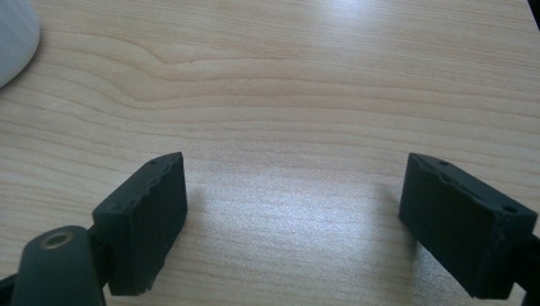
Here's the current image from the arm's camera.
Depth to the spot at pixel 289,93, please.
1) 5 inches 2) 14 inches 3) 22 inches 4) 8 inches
1

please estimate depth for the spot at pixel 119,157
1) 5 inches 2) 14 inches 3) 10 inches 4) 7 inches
1

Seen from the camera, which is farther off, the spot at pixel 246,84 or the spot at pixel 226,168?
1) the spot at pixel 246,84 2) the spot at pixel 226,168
1

